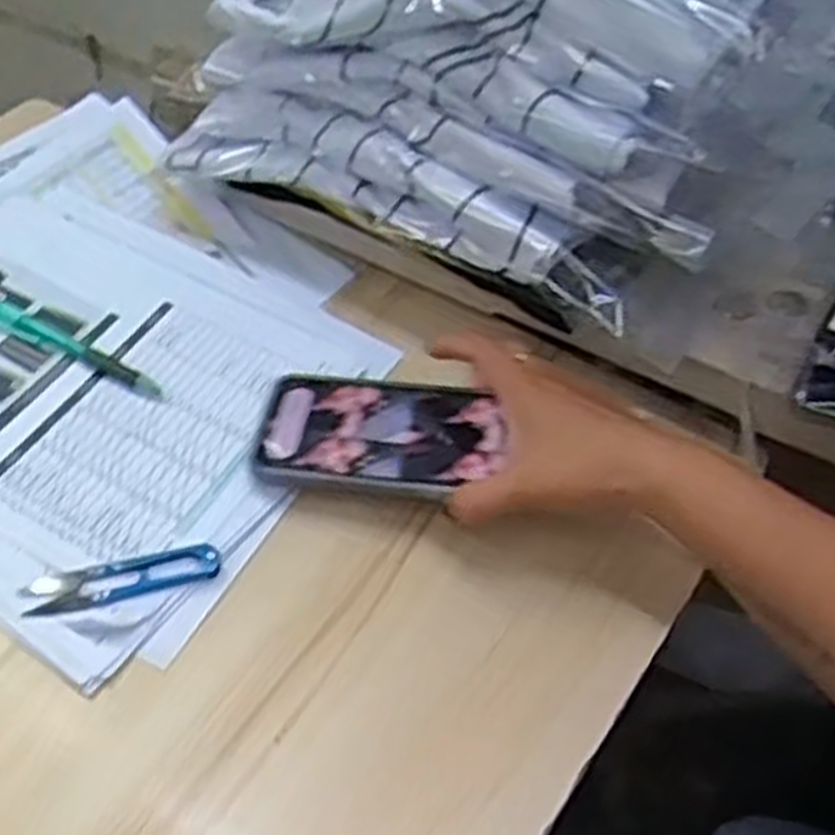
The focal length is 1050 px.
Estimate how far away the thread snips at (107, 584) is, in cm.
55.1
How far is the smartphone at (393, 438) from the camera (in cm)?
58.2
